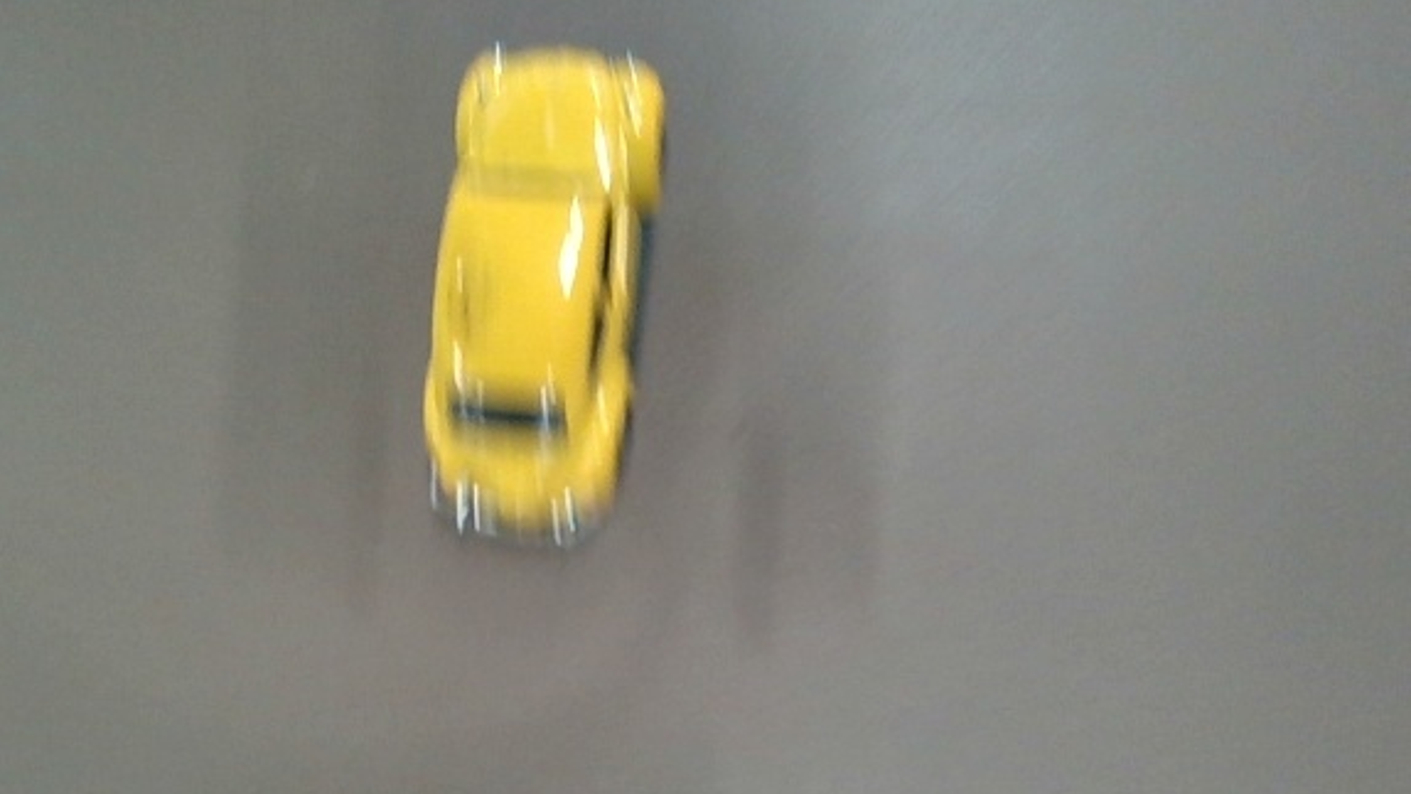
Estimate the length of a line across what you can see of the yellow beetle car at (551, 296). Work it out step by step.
True size: about 4.3 cm
Endpoints: (435, 282), (635, 307)
Apparent size = sqrt((635 - 435)^2 + (307 - 282)^2) = 202 px
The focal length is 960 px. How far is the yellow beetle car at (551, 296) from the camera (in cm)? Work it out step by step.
Depth = focal length * true size / apparent size = 960 * 4.3 / 202 = 20.4 cm
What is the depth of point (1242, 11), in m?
0.21
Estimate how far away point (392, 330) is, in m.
0.24
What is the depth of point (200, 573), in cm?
24.1
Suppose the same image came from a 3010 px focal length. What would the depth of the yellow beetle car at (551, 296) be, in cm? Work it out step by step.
Depth = focal length * true size / apparent size = 3010 * 4.3 / 202 = 64.1 cm
